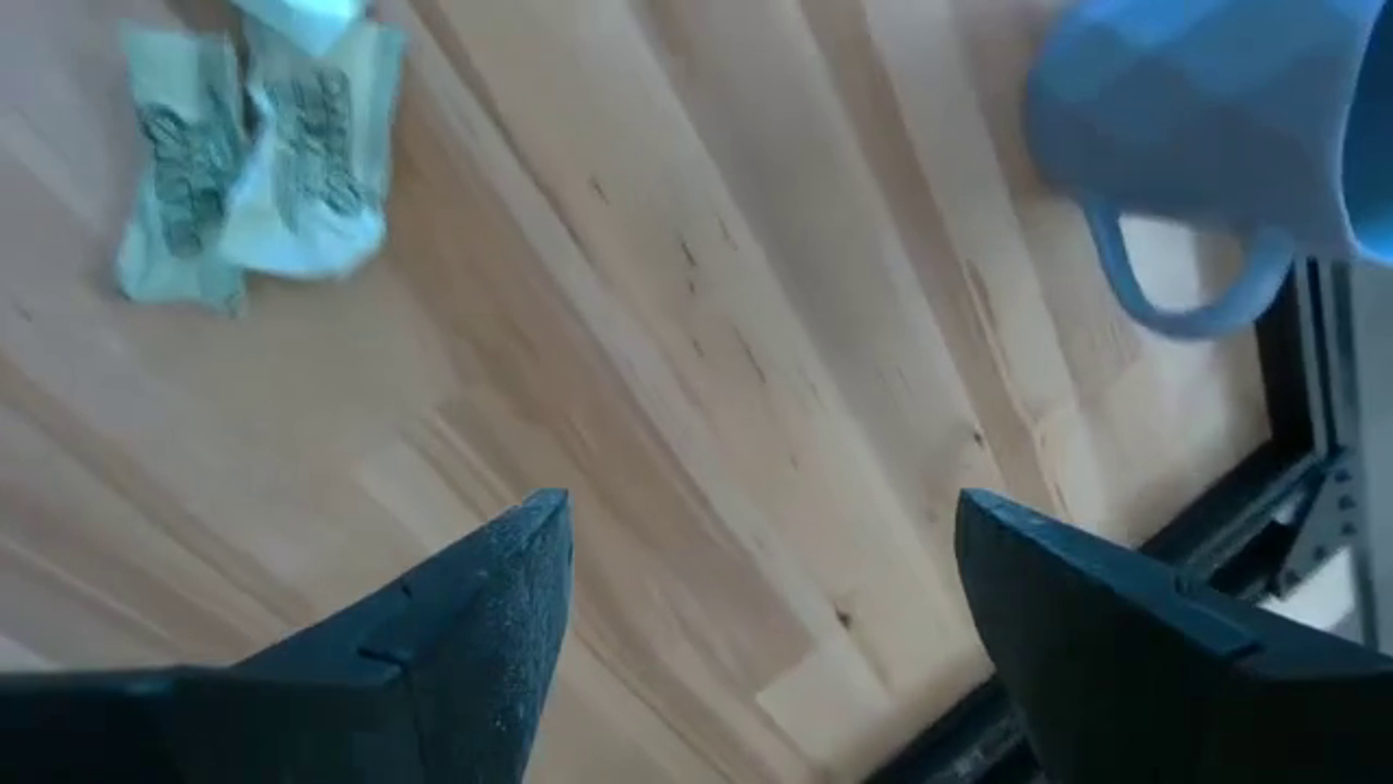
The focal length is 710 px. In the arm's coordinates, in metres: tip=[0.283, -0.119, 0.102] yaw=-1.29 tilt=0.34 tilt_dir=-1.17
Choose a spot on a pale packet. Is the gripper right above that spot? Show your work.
Pale packet: at (307, 218)
Spot straight below the gripper: (616, 344)
Offset right in the image ≈ -0.076 m
Offset up in the image ≈ 0.040 m
Image right, in the arm's axes = (cos(yaw), sin(yaw)) = (cos(-1.29), sin(-1.29)) = (0.277, -0.961)
Image up, in the arm's axes = (-sin(yaw), cos(yaw)) = (0.961, 0.277)
Move = offset right × image right + offset up × image up = -0.076 × (0.277, -0.961) + 0.040 × (0.961, 0.277) = (0.017, 0.084) m
New position = tip + move = (0.283, -0.119) + (0.017, 0.084) = (0.300, -0.035) m
Length of the move = √(0.017² + 0.084²) = 0.086 m
Lined up (within 0.02 m)? 0.086 ≥ 0.02, so no
